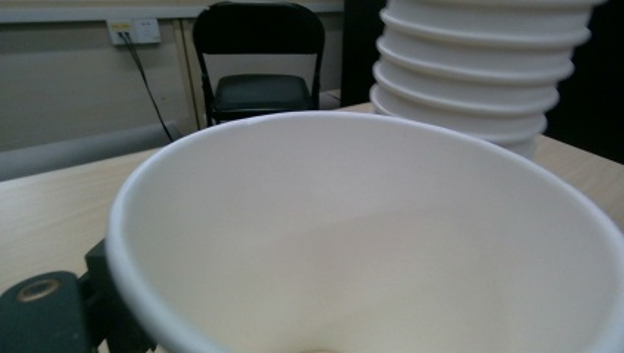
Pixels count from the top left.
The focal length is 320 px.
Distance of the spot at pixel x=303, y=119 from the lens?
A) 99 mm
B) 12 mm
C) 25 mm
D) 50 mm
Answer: A
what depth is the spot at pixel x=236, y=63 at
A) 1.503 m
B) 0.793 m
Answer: A
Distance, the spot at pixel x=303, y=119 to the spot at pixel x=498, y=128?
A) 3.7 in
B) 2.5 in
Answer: A
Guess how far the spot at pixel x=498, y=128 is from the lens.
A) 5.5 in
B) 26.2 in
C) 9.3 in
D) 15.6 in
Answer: A
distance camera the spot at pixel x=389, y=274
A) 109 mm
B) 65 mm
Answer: A
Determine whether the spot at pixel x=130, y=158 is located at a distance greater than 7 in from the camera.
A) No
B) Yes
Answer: B
